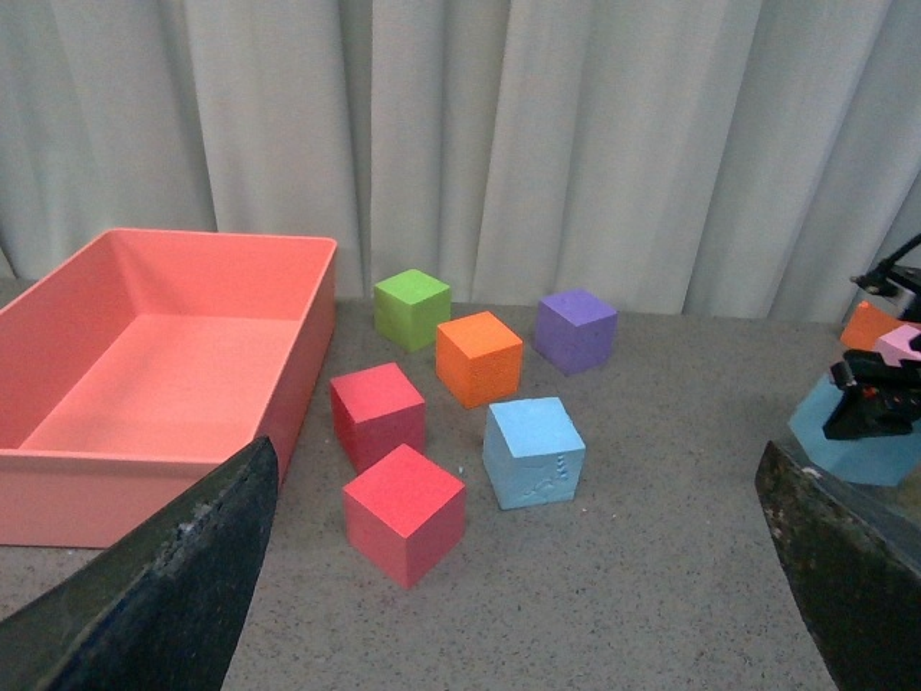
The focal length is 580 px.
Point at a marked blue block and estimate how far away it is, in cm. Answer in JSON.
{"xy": [533, 445], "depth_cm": 42.8}
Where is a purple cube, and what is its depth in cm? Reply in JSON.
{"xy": [577, 324], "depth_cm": 57.7}
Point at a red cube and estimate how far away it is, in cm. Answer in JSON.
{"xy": [405, 504], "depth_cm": 37.5}
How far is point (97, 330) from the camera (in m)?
0.574
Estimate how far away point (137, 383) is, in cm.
55.3
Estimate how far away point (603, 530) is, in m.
0.439
